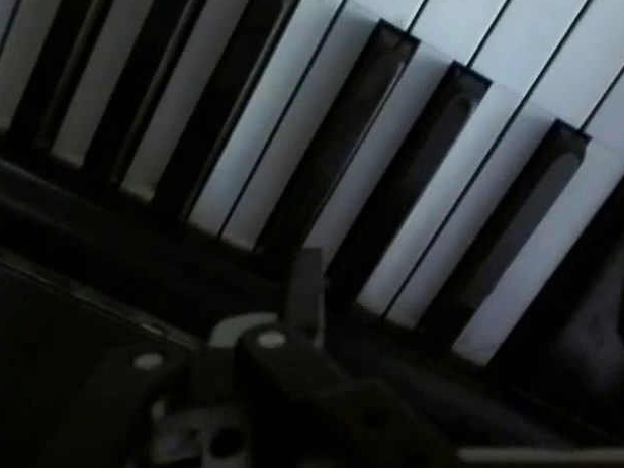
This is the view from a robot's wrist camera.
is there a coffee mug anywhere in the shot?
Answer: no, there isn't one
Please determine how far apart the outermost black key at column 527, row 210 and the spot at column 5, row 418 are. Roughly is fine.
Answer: 18 cm
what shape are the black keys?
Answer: they're long, narrow bars, roughly rectangular.
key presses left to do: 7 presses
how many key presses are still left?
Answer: 7 presses
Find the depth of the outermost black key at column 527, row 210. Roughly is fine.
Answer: 26 cm
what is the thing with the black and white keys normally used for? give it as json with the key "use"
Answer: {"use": "playing music"}
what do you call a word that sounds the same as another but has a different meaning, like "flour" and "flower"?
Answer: it's called a homophone.
